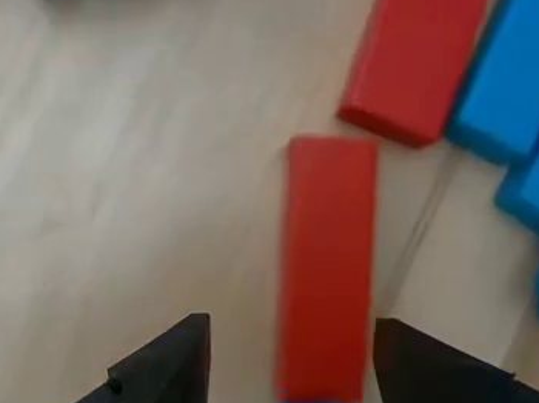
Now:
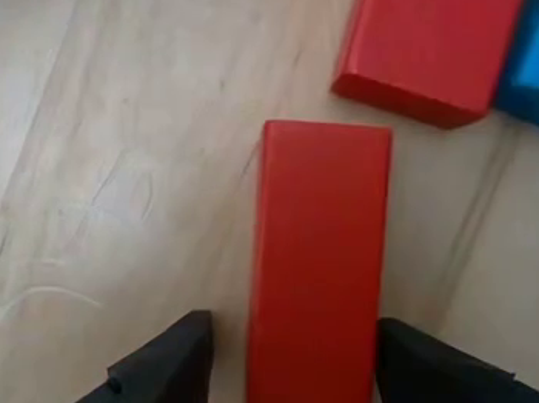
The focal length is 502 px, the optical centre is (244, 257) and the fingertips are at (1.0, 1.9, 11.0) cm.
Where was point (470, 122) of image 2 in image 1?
[428, 143]
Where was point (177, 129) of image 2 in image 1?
[225, 138]
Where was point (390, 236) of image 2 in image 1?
[375, 228]
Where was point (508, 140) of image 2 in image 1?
[453, 161]
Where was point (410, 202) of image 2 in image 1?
[385, 200]
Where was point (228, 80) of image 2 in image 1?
[263, 106]
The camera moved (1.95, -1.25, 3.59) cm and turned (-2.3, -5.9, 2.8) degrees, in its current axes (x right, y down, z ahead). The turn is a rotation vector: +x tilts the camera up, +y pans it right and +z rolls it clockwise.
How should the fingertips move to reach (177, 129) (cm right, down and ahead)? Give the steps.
Same point in image 1: (225, 138)
Lens distortion: small
With the camera's turn undone = (225, 138) rotated by (2.3, 5.9, -2.8) degrees = (270, 116)
Parallax in x = 270 - 177 = 93 px
Pixels from centre = 270 - 244 = 26 px
Depth = (focal length * move right - pixels from centre * move ahead) / parallax = (502 * 1.95 - 26 * 3.59) / 93 = (978.9 - 93.34) / 93 = 885.56 / 93 = 9.5 cm
Right of the camera = (x - centre x) * depth / focal length = (177 - 244) * 9.5 / 502 = -1.3 cm
Down from the camera = (y - centre y) * depth / focal length = (129 - 257) * 9.5 / 502 = -2.4 cm
Offset = (right, down, depth) - fingertips = (-1.3, -2.4, 9.5) - (1.0, 1.9, 11.0) = (-2.3, -4.3, -1.5) cm
Between the fingers? no
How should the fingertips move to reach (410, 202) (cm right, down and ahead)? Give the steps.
Same point in image 1: (385, 200)
Lens distortion: small
With the camera's turn undone = (385, 200) rotated by (2.3, 5.9, -2.8) degrees = (440, 169)
Parallax in y = 169 - 202 = -33 px
Pixels from centre = 169 - 257 = -88 px
Depth = (focal length * move down - pixels from centre * move ahead) / parallax = (502 * (-1.25) - (-88) * 3.59) / (-33) = (-627.5 - (-315.92)) / (-33) = -311.58 / (-33) = 9.4 cm
Right of the camera = (x - centre x) * depth / focal length = (410 - 244) * 9.4 / 502 = 3.1 cm
Down from the camera = (y - centre y) * depth / focal length = (202 - 257) * 9.4 / 502 = -1.0 cm
Offset = (right, down, depth) - fingertips = (3.1, -1.0, 9.4) - (1.0, 1.9, 11.0) = (2.1, -2.9, -1.6) cm
Between the fingers? no
